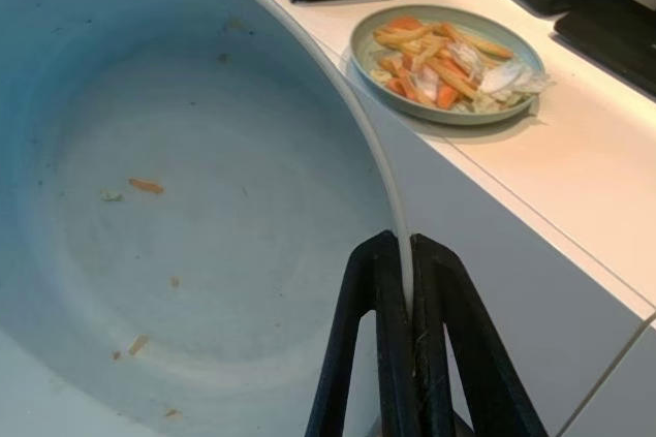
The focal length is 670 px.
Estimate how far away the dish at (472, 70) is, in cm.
65.7
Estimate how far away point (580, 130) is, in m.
0.642
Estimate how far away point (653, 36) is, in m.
0.737
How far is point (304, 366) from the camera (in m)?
0.169
